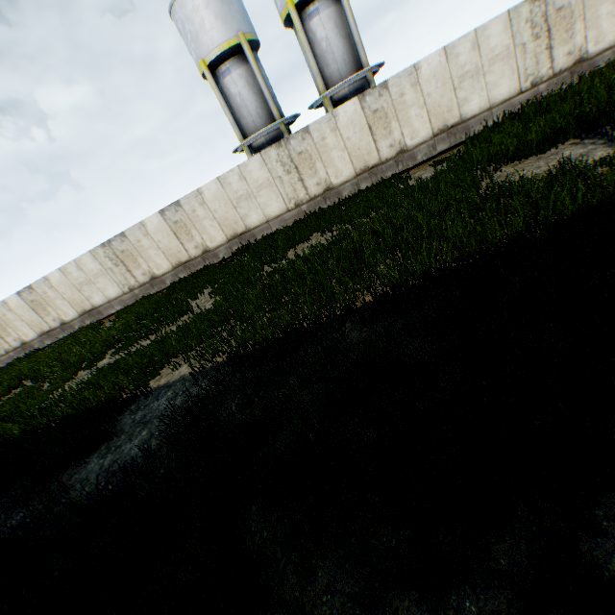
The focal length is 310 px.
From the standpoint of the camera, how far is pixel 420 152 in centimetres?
1404

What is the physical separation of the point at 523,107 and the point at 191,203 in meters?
15.5

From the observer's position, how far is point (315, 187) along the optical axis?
1500 centimetres

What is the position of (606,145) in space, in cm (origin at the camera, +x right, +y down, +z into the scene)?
(656, -355, 674)

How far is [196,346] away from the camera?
7.79m

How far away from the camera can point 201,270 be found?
16.5 m

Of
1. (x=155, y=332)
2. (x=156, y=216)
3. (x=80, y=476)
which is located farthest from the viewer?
(x=156, y=216)

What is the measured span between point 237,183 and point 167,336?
924cm

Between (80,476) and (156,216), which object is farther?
(156,216)

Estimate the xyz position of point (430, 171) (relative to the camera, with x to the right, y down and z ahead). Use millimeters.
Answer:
(4968, -5514, 12469)

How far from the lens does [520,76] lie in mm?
12625

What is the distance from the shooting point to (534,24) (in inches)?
467

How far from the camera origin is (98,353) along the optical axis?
460 inches

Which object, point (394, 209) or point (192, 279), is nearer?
point (394, 209)

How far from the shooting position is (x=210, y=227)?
1614 cm

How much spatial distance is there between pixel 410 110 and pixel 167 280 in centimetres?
1497

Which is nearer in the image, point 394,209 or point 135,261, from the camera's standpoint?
point 394,209

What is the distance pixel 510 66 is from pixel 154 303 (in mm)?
18541

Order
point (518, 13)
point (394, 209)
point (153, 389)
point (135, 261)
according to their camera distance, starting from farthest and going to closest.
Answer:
point (135, 261)
point (518, 13)
point (394, 209)
point (153, 389)

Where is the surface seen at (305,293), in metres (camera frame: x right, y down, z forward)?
(-0.05, -0.32, 6.96)

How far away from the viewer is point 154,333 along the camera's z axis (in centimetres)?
1098

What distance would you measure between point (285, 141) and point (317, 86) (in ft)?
26.2

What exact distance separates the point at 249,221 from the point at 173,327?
758 cm
